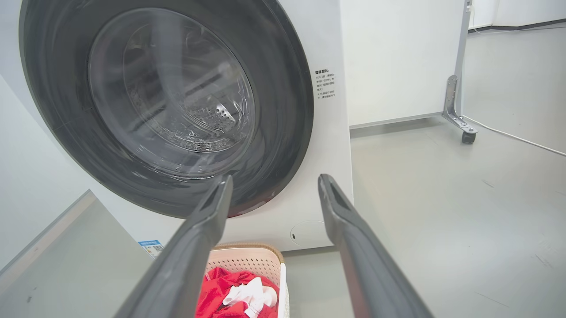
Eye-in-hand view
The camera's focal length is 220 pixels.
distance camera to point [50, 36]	31 centimetres.
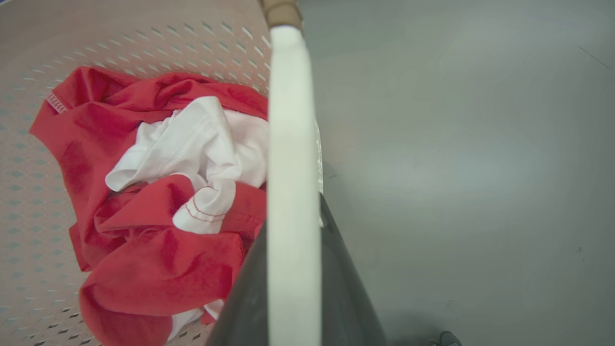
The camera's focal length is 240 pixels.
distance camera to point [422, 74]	30 centimetres.
